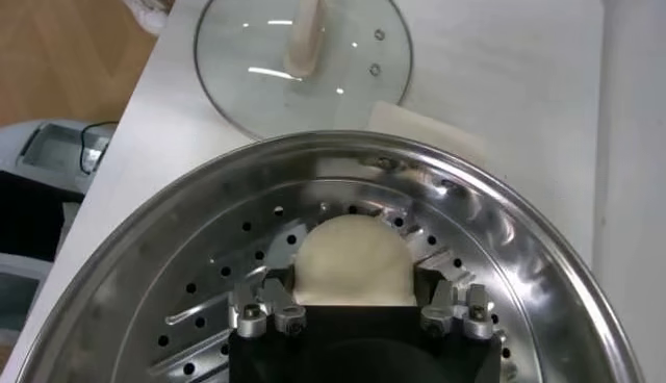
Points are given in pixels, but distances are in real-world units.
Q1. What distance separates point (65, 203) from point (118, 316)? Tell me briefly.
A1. The distance from point (65, 203) to point (118, 316) is 804 mm.

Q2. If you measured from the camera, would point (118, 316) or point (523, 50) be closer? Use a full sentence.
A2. Of point (118, 316) and point (523, 50), the shallower in depth is point (118, 316).

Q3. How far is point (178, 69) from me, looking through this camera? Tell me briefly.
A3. Measured from the camera, point (178, 69) is 430 mm away.

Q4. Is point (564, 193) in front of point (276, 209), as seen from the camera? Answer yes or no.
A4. no

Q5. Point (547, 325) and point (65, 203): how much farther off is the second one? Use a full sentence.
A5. Along the viewing axis, point (65, 203) lies beyond point (547, 325) by 597 mm.

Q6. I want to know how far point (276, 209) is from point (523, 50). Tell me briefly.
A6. The distance separating point (276, 209) and point (523, 50) is roughly 439 mm.

